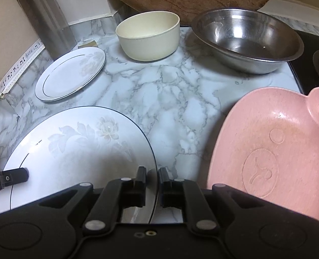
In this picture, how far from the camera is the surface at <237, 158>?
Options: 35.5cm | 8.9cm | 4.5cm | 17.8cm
17.8cm
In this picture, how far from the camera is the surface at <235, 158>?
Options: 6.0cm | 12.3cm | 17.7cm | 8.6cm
17.7cm
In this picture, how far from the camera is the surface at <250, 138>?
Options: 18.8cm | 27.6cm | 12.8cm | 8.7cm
18.8cm
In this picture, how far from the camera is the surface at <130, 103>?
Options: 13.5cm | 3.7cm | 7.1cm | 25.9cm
25.9cm
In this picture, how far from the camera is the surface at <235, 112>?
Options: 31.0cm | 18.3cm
18.3cm
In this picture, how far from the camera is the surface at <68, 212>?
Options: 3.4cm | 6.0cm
6.0cm
